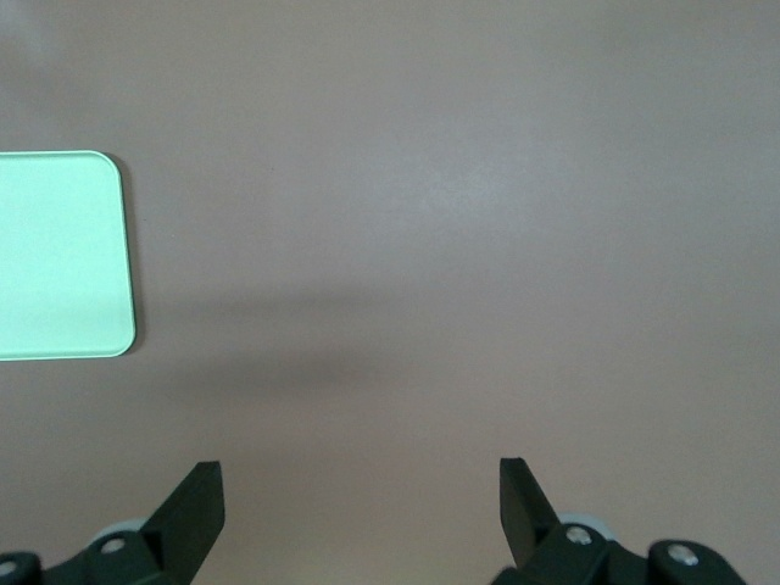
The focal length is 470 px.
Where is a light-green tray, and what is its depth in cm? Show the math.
Location: (66, 295)
Edge pixels: (67, 151), (67, 357)
Apparent span = 357 - 151 = 206 px
Actual span: about 26.8 cm
Depth = focal length * actual span / apparent span = 470 * 26.8 / 206 = 61.1 cm
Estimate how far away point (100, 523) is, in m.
0.66
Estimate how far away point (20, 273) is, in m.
0.61
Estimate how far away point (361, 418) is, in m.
0.65
